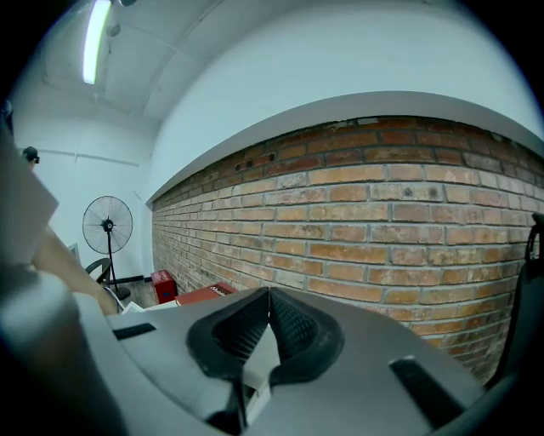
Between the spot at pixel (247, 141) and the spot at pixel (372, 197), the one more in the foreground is the spot at pixel (372, 197).
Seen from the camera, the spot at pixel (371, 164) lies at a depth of 300 mm.
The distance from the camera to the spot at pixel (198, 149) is 548 mm.
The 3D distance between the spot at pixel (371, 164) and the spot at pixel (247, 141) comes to 433 mm.
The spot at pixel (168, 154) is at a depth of 909 mm.
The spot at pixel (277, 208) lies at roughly 460 mm from the camera.
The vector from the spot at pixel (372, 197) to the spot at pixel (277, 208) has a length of 305 mm.
